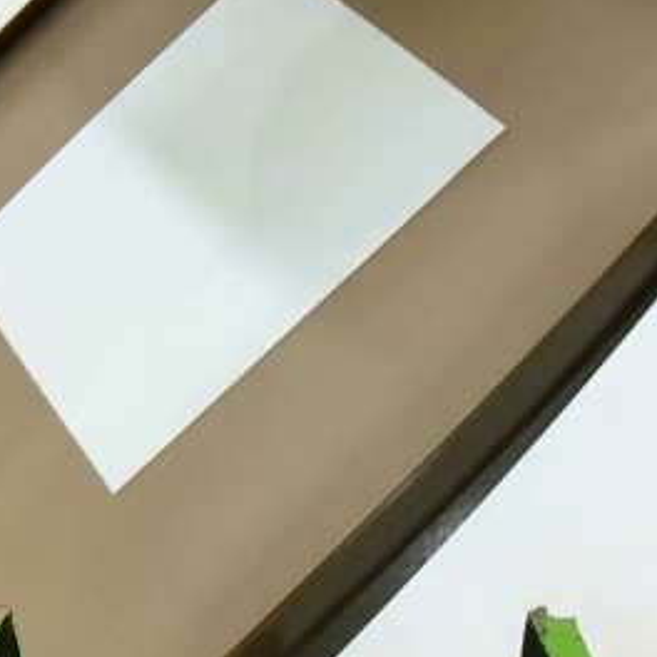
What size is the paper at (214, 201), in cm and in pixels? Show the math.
Physical span ≈ 29.4 cm
Edge pixels: (29, 374), (388, 40)
Apparent span = √((388 - 29)² + (374 - 40)²) = 490 px
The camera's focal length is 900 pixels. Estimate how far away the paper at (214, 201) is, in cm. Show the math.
Distance from the camera = focal length · physical span / apparent span = 900 · 29.4 / 490 = 54.0 cm
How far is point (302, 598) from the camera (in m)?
0.416
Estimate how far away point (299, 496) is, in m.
0.454
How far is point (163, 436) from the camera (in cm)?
48.7
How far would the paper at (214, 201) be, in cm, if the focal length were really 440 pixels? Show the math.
Distance from the camera = focal length · physical span / apparent span = 440 · 29.4 / 490 = 26.4 cm
